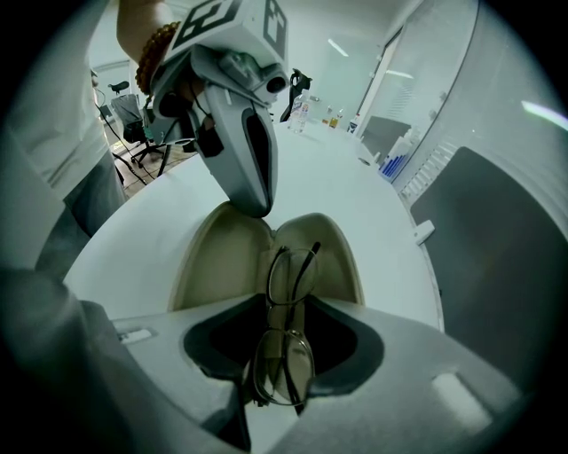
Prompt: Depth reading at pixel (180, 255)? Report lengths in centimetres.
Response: approx. 12.4 cm

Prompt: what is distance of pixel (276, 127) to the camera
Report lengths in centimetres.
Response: approx. 52.7 cm

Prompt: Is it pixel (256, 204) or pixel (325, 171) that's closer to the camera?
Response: pixel (256, 204)

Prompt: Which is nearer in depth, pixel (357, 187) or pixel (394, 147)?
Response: pixel (357, 187)

